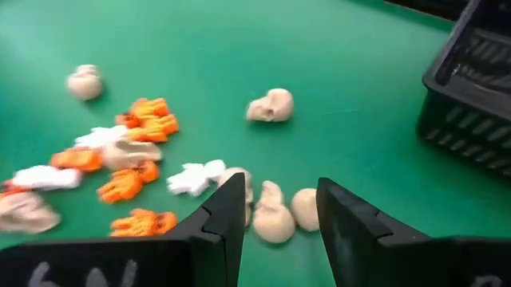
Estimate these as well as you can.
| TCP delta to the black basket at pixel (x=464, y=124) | Right 9.9 cm, up 1.7 cm and forward 3.6 cm |
